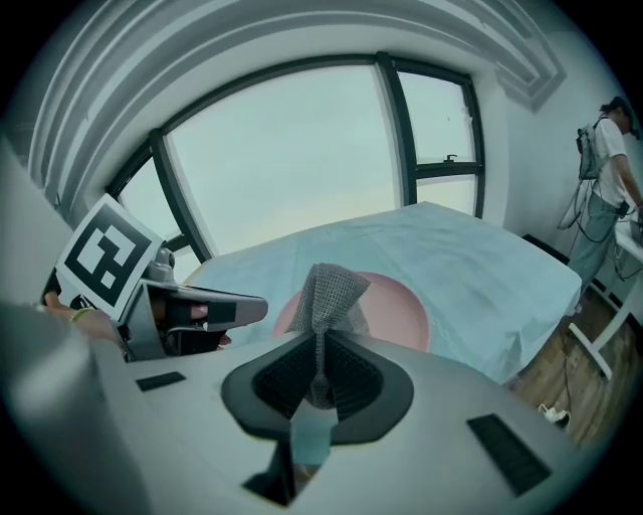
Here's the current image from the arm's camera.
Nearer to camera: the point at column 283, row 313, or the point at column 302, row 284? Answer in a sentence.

The nearer one is the point at column 283, row 313.

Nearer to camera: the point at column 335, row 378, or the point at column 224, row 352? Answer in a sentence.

The nearer one is the point at column 224, row 352.

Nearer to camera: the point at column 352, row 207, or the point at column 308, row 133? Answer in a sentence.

The nearer one is the point at column 308, row 133.

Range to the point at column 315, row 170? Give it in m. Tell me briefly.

0.939m.

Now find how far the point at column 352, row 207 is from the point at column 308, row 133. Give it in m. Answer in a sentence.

It's about 0.592m.

